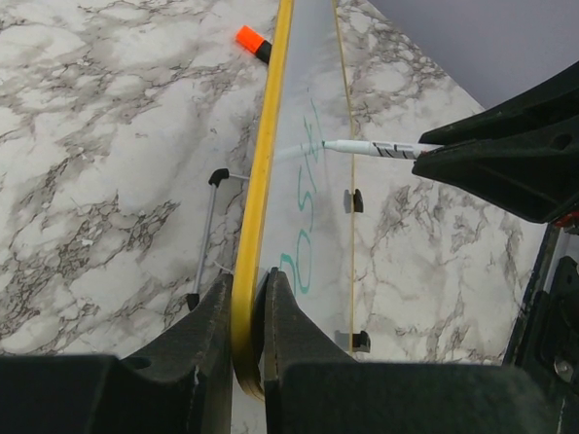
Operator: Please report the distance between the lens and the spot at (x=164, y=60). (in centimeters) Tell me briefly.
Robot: Roughly 48 cm from the viewpoint.
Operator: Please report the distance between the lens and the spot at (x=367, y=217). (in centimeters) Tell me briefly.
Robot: Roughly 50 cm from the viewpoint.
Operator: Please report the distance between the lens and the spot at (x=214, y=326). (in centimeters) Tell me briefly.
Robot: Roughly 10 cm from the viewpoint.
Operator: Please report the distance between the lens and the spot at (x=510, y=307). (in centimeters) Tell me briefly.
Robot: Roughly 53 cm from the viewpoint.
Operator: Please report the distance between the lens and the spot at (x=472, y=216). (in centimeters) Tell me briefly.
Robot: Roughly 59 cm from the viewpoint.
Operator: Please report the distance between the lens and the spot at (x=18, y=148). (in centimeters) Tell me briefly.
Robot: Roughly 36 cm from the viewpoint.
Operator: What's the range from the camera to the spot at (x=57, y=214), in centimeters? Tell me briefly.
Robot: That's 35 cm.
